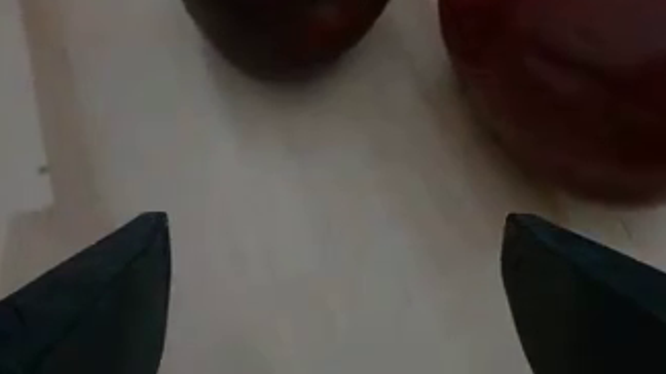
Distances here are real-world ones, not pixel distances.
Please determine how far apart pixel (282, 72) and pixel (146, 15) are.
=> ~60 millimeters
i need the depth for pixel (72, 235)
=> ~191 millimeters
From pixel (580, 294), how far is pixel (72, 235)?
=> ~149 millimeters
